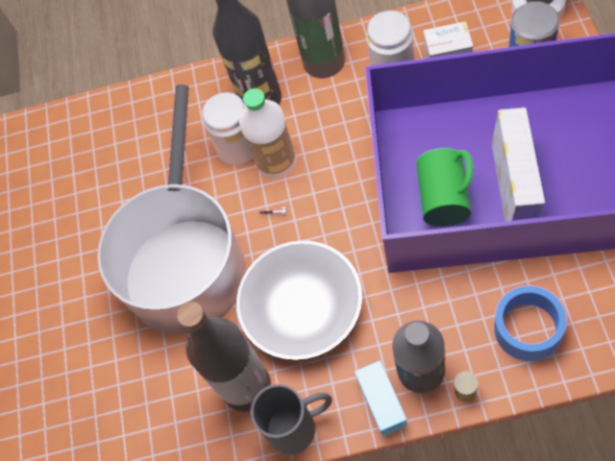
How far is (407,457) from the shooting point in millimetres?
2012

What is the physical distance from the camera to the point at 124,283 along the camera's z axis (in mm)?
1327

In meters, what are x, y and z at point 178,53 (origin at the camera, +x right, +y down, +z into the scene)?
(-0.407, -0.558, 2.669)

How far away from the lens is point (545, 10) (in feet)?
4.34

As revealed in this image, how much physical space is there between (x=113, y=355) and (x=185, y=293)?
0.473 ft

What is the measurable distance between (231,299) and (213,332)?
26.3cm

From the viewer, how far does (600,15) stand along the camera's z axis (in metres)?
2.49

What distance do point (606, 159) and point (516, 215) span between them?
0.20 meters

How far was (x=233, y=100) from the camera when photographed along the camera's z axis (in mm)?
1334

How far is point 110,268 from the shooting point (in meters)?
1.28

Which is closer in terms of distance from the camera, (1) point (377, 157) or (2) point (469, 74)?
(1) point (377, 157)

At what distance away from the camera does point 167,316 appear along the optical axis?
1222mm

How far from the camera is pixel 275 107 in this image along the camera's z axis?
4.213 ft

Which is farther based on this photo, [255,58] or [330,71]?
[330,71]

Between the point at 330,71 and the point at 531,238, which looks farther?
the point at 330,71

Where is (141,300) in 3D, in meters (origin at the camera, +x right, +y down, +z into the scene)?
(-0.259, 0.109, 1.326)

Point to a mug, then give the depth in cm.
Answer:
(284, 414), 121.1 cm

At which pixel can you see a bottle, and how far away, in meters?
[223, 357], 1.047 meters

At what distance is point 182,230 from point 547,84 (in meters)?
0.64
